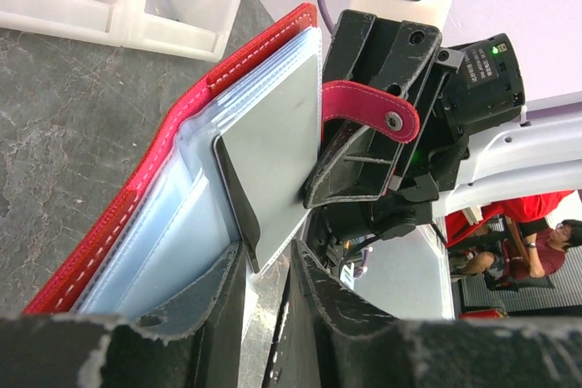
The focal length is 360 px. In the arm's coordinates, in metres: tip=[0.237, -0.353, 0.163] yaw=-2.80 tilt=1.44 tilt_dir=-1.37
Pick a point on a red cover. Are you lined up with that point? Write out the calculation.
Red cover: at (57, 297)
Where the gripper would land, going straight down: (259, 249)
Gap right in the picture ≈ -0.074 m
Gap up in the picture ≈ -0.035 m
Picture right, in the arm's axes = (cos(yaw), sin(yaw)) = (cos(-2.80), sin(-2.80)) = (-0.942, -0.335)
Picture up, in the arm's axes = (-sin(yaw), cos(yaw)) = (0.335, -0.942)
Move = gap right · picture right + gap up · picture up = -0.074 · (-0.942, -0.335) + (-0.035) · (0.335, -0.942) = (0.058, 0.058) m
New position = tip + move = (0.237, -0.353) + (0.058, 0.058) = (0.295, -0.295) m
Length of the move = √(0.058² + 0.058²) = 0.082 m
Lined up (within 0.02 m)? 0.082 ≥ 0.02, so no
